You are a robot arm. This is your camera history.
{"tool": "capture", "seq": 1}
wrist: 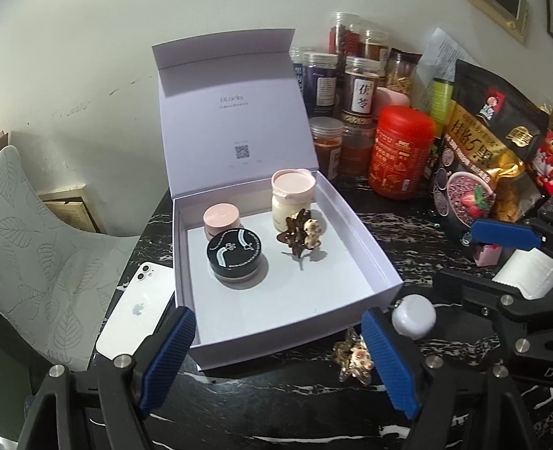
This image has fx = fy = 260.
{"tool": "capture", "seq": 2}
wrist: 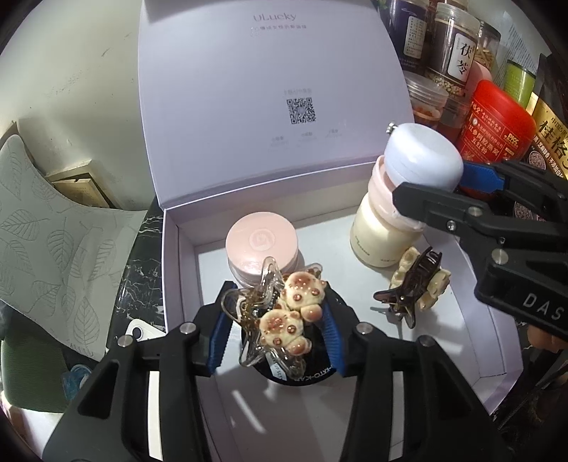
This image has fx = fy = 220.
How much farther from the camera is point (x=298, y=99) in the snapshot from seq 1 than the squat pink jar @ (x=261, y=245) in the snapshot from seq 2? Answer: 22.9 cm
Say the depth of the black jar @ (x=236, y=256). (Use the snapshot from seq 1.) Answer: around 29.3 cm
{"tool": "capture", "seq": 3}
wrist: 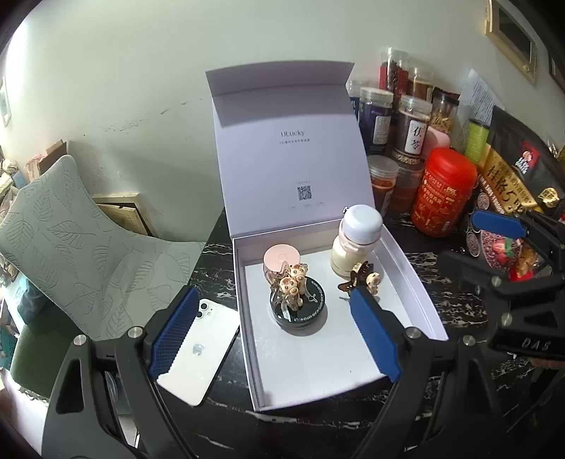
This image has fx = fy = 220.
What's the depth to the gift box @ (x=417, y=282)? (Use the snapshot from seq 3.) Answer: around 22.9 cm
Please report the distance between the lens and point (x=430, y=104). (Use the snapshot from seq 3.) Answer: around 25.5 cm
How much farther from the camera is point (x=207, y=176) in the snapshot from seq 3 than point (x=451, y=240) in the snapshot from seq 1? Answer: 24.1 cm
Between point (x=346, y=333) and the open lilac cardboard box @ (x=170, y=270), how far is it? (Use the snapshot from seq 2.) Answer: around 10.7 cm
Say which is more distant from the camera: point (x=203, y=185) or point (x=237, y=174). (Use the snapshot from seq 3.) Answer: point (x=203, y=185)
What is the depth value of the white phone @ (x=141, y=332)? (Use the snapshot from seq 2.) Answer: around 13.7 cm
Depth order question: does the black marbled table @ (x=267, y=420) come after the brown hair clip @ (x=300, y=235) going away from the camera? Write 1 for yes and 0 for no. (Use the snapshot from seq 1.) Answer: 0
